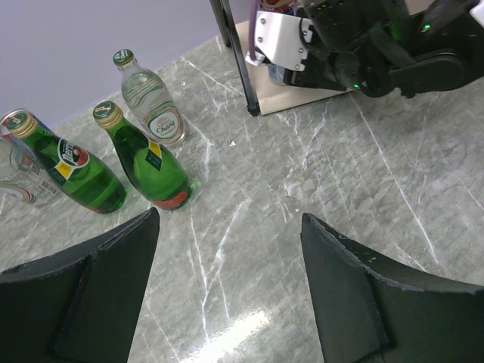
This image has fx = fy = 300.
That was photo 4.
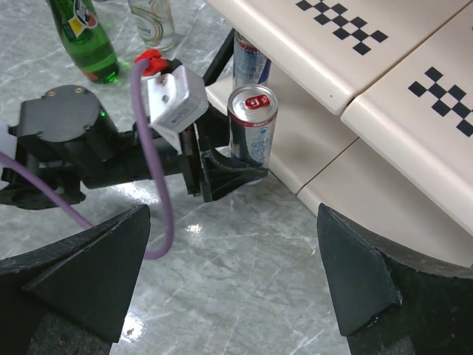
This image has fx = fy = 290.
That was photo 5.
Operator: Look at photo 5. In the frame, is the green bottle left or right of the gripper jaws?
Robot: Left.
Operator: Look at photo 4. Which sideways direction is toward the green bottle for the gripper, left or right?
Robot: Left.
